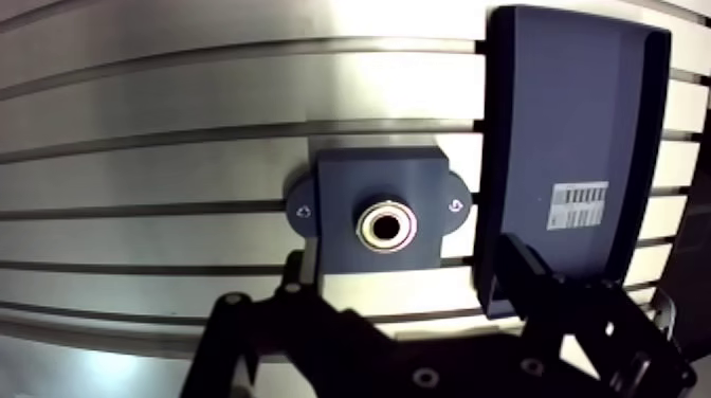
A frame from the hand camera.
If you measured the housing with a tape, what would you get along its longest side? Report lengths in m.
0.119 meters

Compute the depth of the white barcode label in camera coordinates. Report lengths in m.
0.259 meters

What's the minimum gripper opening that fits around the housing? Report lengths in m.
0.077 meters

Please give distance of the housing located at (379, 175) from the dark-blue tray located at (571, 115). Report lengths in m.
0.137 meters

